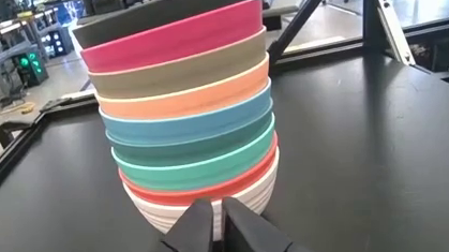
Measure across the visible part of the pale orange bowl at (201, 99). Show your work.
Real span ≈ 12.4 cm
Edges: (106, 113), (267, 76)
Apparent span = √((267 − 106)² + (113 − 76)²) = 165 px
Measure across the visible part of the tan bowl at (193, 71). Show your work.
Real span ≈ 12.5 cm
Edges: (98, 92), (264, 48)
Apparent span = √((264 − 98)² + (92 − 48)²) = 172 px
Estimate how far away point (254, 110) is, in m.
0.260
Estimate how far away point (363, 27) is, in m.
0.701
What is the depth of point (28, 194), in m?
0.502
